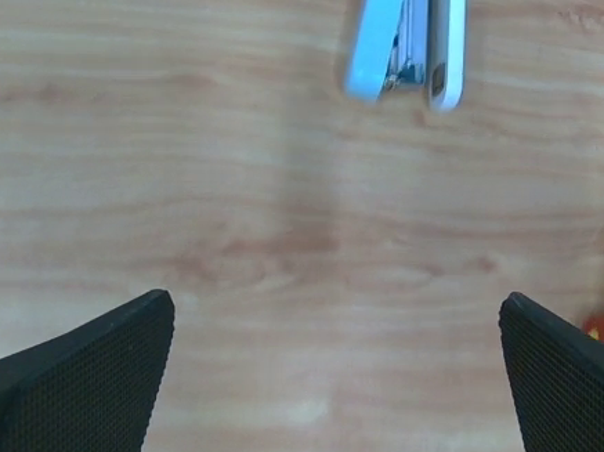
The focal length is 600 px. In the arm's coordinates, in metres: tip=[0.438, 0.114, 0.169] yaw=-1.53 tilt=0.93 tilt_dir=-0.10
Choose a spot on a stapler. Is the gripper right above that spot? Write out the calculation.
Stapler: at (409, 36)
Spot straight below the gripper: (294, 280)
Gap right in the image ≈ 0.053 m
Gap up in the image ≈ 0.117 m
Image right, in the arm's axes = (cos(yaw), sin(yaw)) = (cos(-1.53), sin(-1.53)) = (0.041, -0.999)
Image up, in the arm's axes = (-sin(yaw), cos(yaw)) = (0.999, 0.041)
Move = gap right × image right + gap up × image up = 0.053 × (0.041, -0.999) + 0.117 × (0.999, 0.041) = (0.119, -0.048) m
Goal = tip + move = (0.438, 0.114) + (0.119, -0.048) = (0.557, 0.066) m
Length of the move = √(0.119² + (-0.048)²) = 0.128 m
Lined up (within 0.02 m)? 0.128 ≥ 0.02, so no
